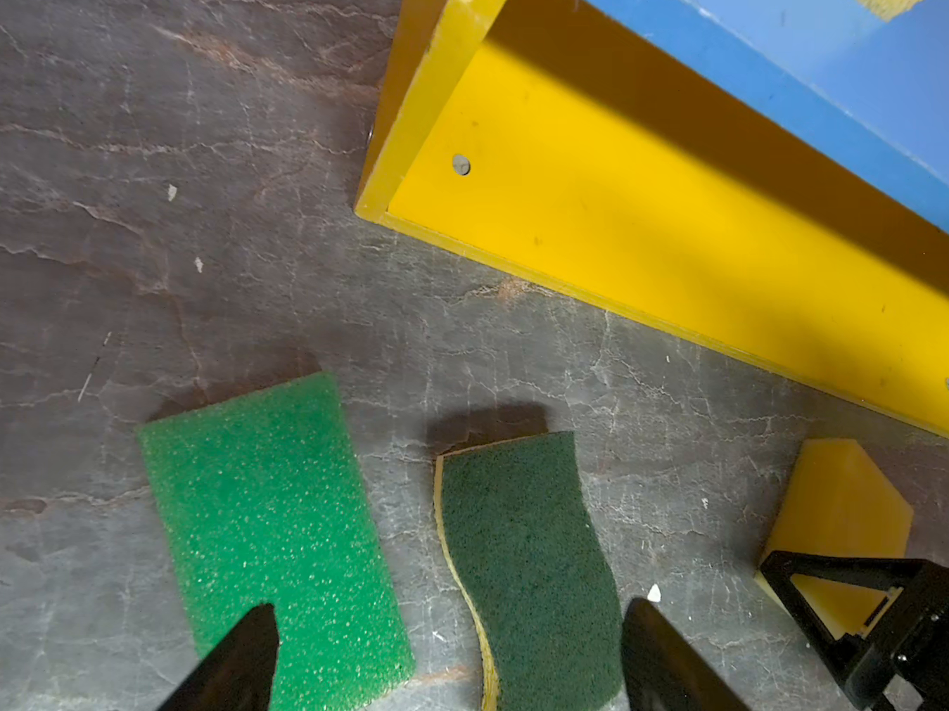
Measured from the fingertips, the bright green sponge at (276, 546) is 96 millimeters away.
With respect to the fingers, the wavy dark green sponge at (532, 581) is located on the right.
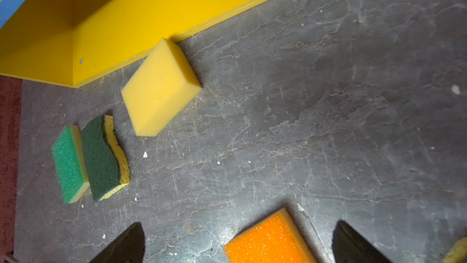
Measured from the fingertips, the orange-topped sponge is 99 millimeters away.
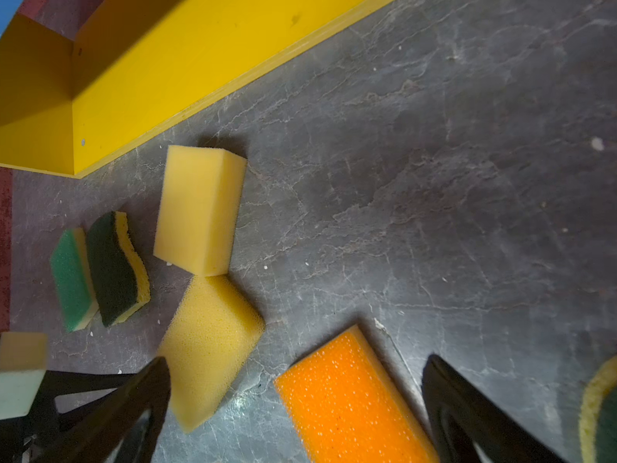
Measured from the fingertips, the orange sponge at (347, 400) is 87 millimeters away.
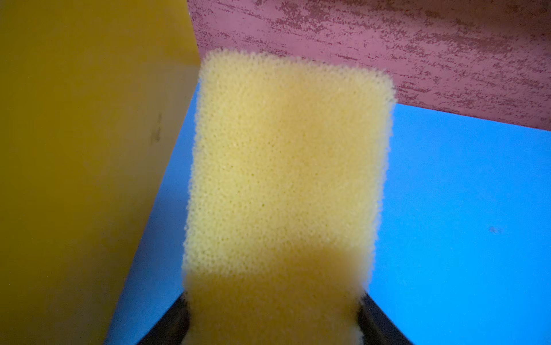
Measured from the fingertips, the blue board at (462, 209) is 137 millimeters away.
